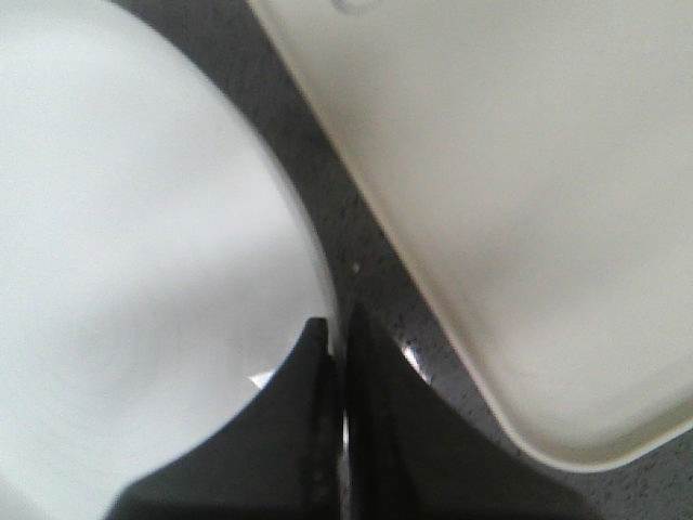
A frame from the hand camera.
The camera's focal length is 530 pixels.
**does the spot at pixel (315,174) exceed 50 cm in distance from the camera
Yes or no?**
no

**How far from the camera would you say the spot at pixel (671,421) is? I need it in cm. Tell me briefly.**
About 20.1 cm.

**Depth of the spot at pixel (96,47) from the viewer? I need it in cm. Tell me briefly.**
14.8 cm.

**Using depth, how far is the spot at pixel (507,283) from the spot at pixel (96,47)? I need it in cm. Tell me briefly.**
~16.2 cm

